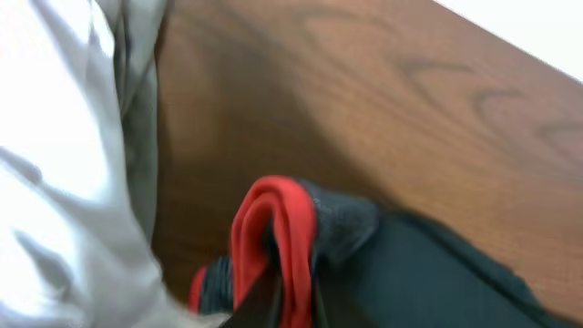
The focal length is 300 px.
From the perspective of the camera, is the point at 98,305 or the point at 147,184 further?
the point at 147,184

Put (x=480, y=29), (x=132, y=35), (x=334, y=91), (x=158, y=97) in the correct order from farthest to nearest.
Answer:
(x=480, y=29) > (x=334, y=91) > (x=158, y=97) > (x=132, y=35)

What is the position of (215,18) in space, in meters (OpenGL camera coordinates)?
(-0.058, 0.109, -0.219)

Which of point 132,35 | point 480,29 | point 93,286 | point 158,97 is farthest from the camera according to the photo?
point 480,29

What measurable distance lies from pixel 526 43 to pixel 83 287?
1.543ft

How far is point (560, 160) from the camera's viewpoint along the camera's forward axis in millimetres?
338

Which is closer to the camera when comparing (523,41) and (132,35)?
(132,35)

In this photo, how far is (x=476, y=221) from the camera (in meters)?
0.27

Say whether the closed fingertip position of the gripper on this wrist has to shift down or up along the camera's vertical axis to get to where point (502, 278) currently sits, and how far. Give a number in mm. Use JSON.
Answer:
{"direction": "down", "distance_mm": 70}

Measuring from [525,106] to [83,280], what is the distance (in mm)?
425

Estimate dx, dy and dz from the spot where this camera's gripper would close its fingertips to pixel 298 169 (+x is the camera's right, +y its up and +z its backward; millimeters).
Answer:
(4, 30, -122)

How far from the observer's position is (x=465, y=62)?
0.31 metres

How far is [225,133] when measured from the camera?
0.667 feet

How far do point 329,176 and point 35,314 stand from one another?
178 mm

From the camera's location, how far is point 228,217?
0.19 m

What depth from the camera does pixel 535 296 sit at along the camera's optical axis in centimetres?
27.6

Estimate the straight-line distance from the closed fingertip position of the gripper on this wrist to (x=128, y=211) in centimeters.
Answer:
6.6

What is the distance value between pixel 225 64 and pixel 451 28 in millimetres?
255

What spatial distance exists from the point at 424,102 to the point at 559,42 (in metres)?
0.22

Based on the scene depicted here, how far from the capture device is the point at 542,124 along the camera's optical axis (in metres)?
0.34

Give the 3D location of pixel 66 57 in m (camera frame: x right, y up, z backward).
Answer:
(-0.082, 0.038, -0.106)

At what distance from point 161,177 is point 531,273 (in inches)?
13.38

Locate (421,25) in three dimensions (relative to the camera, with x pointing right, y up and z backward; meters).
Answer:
(0.131, 0.143, -0.301)

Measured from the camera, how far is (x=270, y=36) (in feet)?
0.77

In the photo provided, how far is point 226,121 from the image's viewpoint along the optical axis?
0.20 meters

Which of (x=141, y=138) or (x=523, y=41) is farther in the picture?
(x=523, y=41)

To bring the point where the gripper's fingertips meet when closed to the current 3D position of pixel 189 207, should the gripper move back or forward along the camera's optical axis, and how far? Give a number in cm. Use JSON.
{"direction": "forward", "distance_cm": 8.9}
